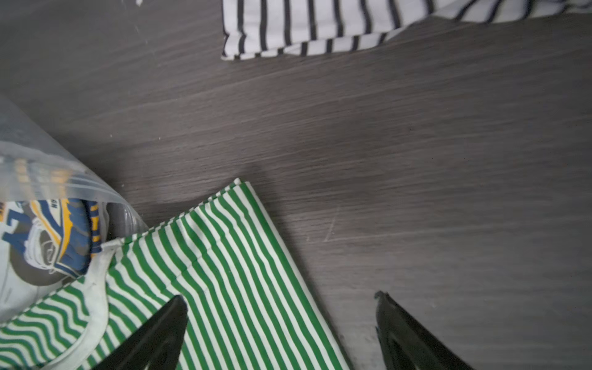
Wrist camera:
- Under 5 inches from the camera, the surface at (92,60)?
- No
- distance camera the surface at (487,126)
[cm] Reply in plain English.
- From the lens, the surface at (487,126) is about 13.5 centimeters away.
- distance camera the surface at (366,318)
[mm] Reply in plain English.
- The range from the camera to the surface at (366,318) is 146 millimeters.
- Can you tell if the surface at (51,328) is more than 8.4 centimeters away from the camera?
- Yes
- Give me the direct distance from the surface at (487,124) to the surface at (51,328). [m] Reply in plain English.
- Measured point to point, the surface at (487,124) and the surface at (51,328) are 0.365 meters apart.
